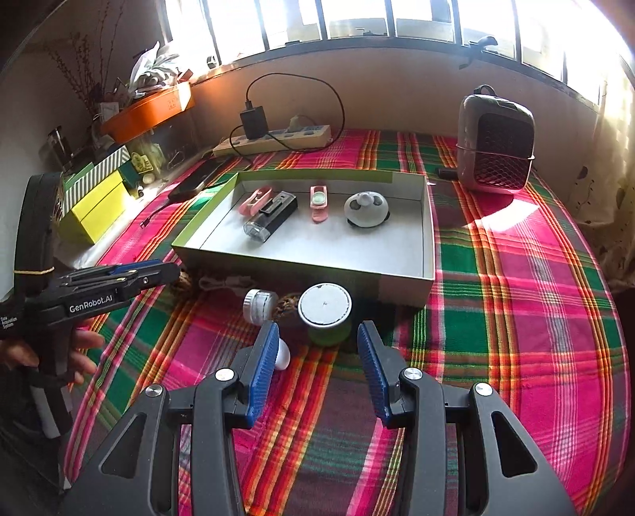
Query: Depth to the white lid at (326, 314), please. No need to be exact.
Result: 15cm
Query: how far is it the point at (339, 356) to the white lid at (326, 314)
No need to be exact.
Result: 4cm
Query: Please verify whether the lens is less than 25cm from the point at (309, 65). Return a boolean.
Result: false
